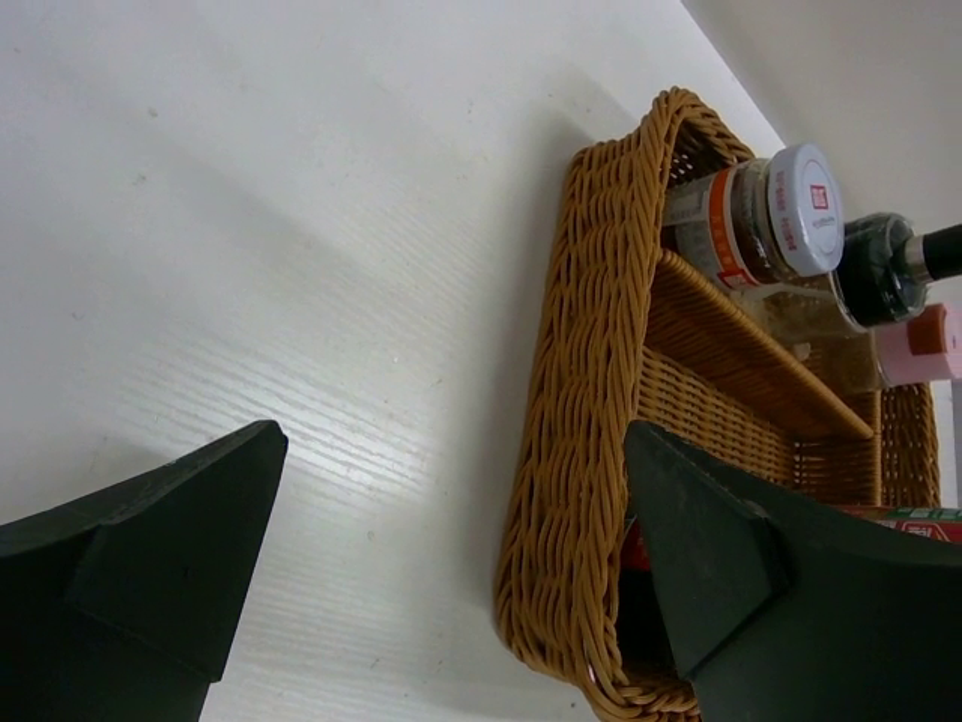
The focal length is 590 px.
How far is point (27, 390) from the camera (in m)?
0.16
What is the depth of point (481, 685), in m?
0.24
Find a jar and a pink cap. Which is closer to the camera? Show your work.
Jar: pixel (756, 224), depth ~ 26.6 cm
Pink cap: pixel (920, 349), depth ~ 33.6 cm
Comparison: 26.6 < 33.6
Closer to the camera: jar
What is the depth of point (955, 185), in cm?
55.4
